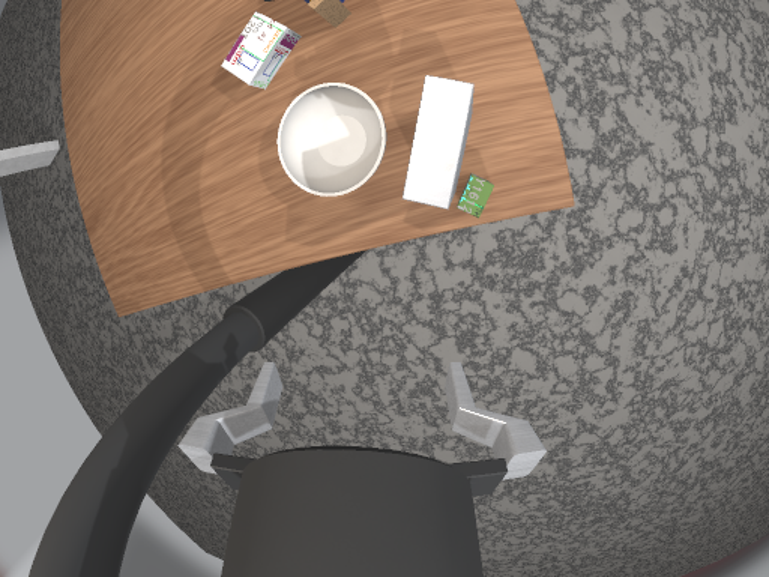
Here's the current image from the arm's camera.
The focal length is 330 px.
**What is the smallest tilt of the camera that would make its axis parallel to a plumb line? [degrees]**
26

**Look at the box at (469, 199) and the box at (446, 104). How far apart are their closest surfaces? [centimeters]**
0.8

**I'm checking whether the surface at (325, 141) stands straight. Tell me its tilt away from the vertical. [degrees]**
89

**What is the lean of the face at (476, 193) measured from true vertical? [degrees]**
90

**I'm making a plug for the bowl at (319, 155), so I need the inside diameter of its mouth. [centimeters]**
12.7

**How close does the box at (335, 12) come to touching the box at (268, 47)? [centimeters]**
4.3

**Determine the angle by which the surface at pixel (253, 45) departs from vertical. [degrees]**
90

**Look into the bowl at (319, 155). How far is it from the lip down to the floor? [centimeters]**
4.2

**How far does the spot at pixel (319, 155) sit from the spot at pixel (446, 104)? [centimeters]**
23.0

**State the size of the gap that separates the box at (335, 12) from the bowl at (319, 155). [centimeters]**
9.1

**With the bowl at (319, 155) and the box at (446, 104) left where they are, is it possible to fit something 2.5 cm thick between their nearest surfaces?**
yes

